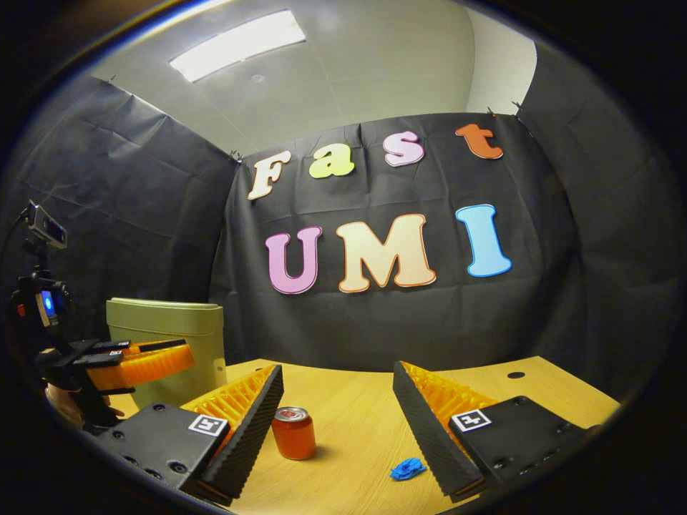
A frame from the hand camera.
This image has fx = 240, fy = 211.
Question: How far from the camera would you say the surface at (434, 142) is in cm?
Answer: around 85.9 cm

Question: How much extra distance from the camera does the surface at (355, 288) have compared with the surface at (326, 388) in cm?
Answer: around 26.5 cm

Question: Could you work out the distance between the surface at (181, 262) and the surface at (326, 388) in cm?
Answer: around 90.9 cm

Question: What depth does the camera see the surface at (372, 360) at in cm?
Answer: around 74.7 cm

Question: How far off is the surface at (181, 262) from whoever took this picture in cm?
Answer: around 93.2 cm

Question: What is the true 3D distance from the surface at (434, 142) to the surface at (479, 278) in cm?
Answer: around 66.6 cm

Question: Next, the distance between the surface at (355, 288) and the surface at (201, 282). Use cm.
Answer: around 78.2 cm

